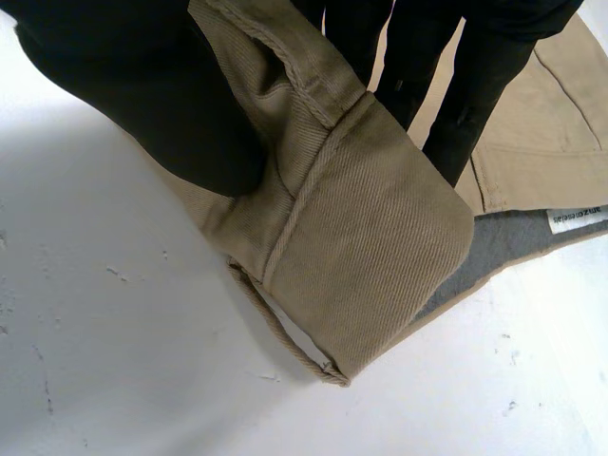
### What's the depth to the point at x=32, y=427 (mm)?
98 millimetres

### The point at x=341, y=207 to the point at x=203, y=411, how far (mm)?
80 millimetres

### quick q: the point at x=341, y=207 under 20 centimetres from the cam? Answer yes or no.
Yes

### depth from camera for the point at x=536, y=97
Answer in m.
0.296 metres

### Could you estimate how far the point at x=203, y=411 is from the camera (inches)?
4.7 inches

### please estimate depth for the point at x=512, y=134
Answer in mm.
261 millimetres

